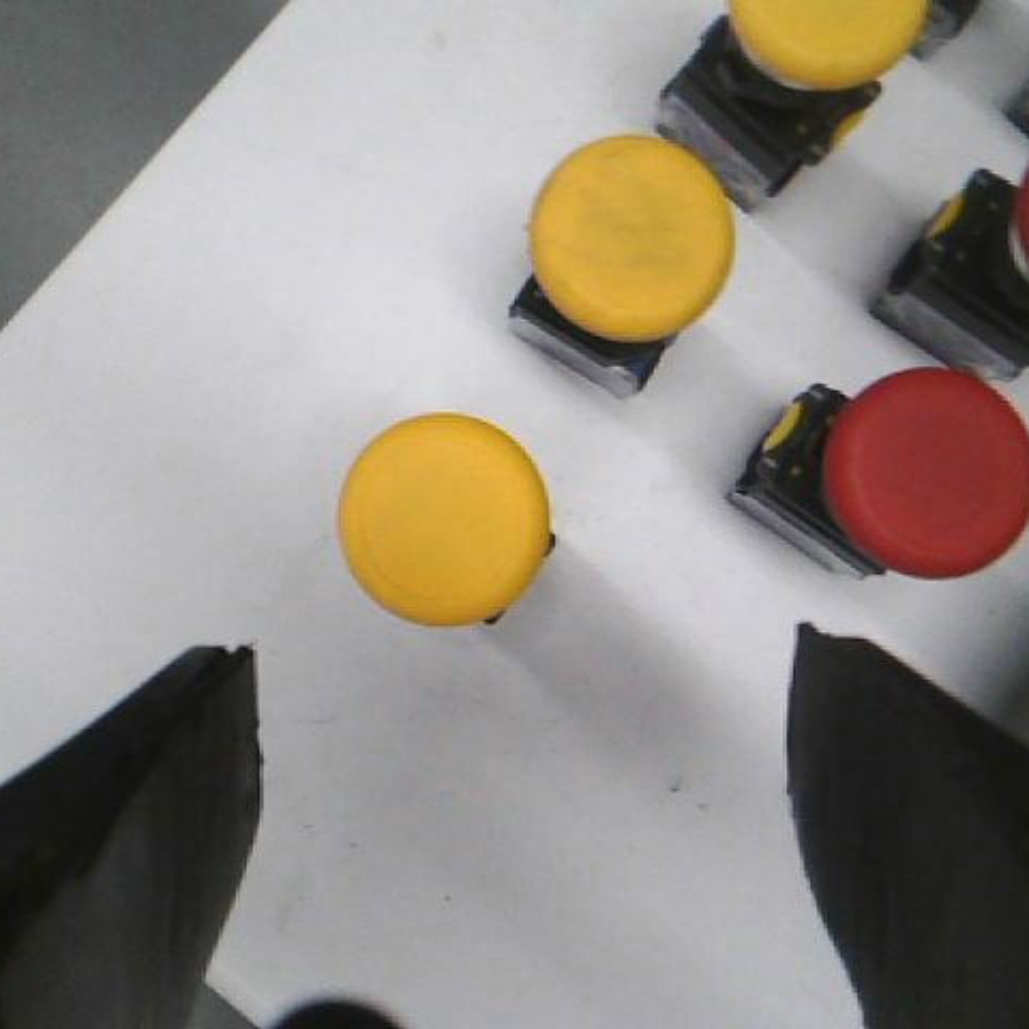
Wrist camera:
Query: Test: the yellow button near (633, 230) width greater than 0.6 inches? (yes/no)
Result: Yes
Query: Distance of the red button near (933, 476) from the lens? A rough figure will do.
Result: 7 inches
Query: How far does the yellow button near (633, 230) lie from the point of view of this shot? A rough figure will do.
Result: 8 inches
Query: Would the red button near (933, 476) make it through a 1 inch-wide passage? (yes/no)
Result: No
